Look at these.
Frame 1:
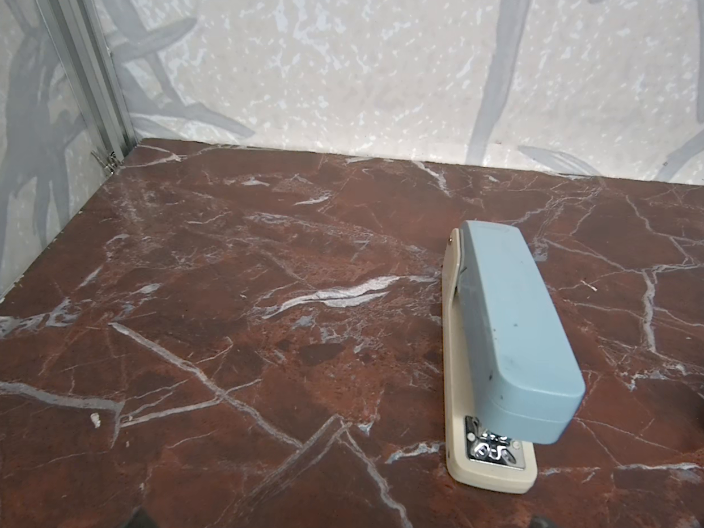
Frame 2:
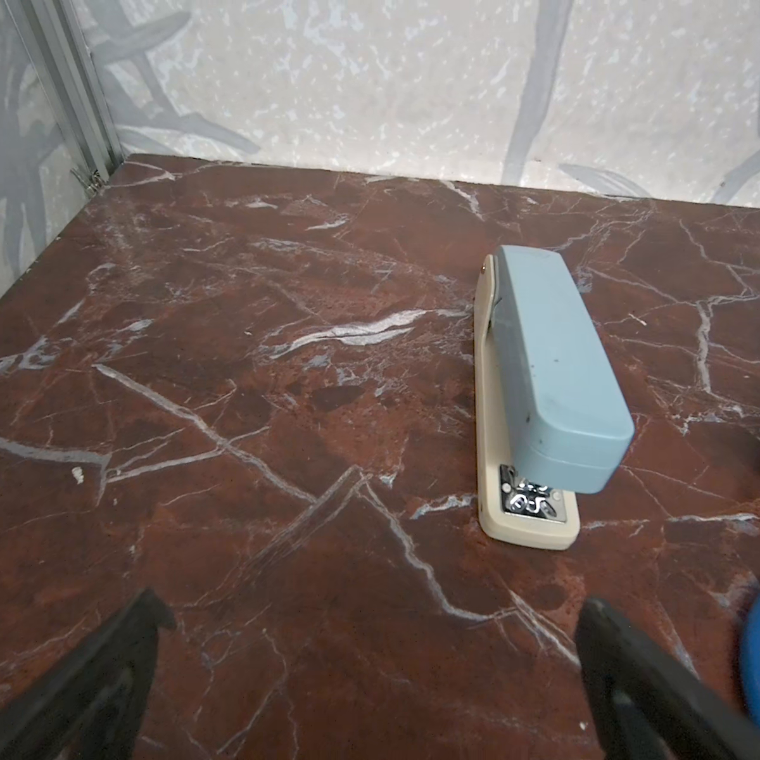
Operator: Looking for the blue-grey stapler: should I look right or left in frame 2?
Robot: Right.
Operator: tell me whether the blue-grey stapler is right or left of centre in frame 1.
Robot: Right.
